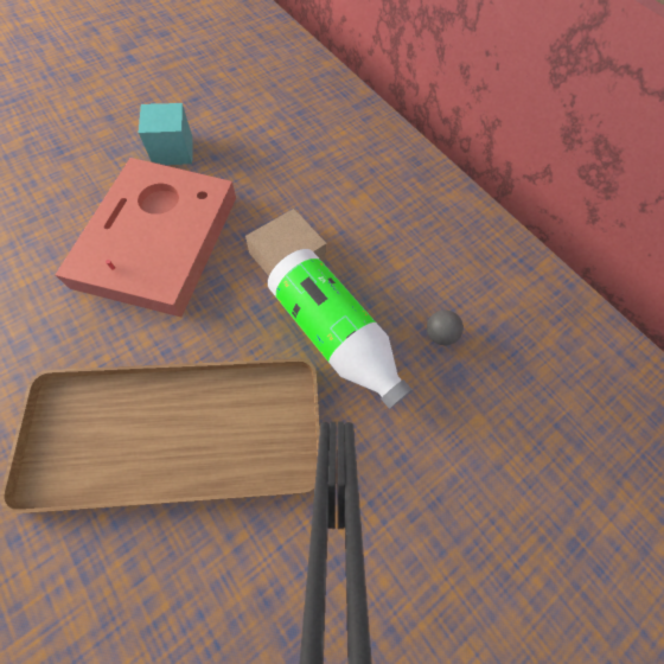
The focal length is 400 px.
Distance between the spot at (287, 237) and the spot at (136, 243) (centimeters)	17
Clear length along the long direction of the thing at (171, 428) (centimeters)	28
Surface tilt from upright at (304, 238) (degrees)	90
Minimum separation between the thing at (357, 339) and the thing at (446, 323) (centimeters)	5
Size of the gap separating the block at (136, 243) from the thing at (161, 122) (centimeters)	2
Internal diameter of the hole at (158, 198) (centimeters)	5
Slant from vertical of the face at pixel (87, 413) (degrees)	90
